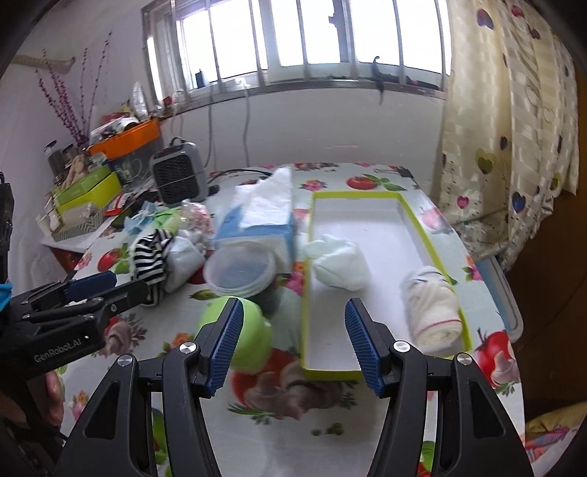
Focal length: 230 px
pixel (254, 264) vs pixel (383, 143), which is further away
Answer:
pixel (383, 143)
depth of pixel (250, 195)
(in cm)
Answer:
28.9
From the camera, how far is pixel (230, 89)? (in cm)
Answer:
57.2
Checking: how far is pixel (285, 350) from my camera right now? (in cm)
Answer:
19.8
